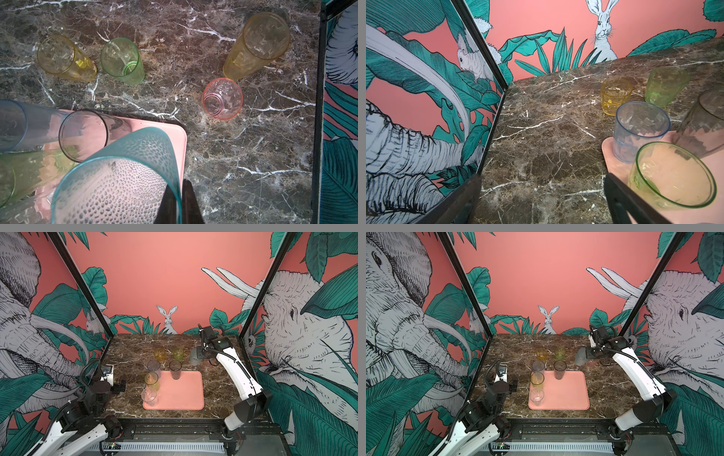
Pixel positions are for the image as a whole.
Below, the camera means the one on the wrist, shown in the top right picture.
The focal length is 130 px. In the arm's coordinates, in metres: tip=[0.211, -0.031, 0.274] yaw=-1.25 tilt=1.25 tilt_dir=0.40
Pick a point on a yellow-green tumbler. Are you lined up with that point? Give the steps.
Yellow-green tumbler: pixel (672, 174)
Going straight down, the gripper lands at: (567, 220)
Gap right in the picture ~ 0.194 m
Gap up in the picture ~ 0.044 m
Picture right, in the arm's axes = (cos(yaw), sin(yaw)) = (cos(-1.25), sin(-1.25)) = (0.315, -0.949)
Picture up, in the arm's axes = (-sin(yaw), cos(yaw)) = (0.949, 0.315)
Move = gap right * picture right + gap up * picture up = 0.194 * (0.315, -0.949) + 0.044 * (0.949, 0.315) = (0.103, -0.170) m
New position = tip + move = (0.211, -0.031) + (0.103, -0.170) = (0.314, -0.201) m
Distance to move = sqrt(0.103**2 + (-0.170)**2) = 0.199 m
Lined up (within 0.02 m)? 0.199 >= 0.02, so no
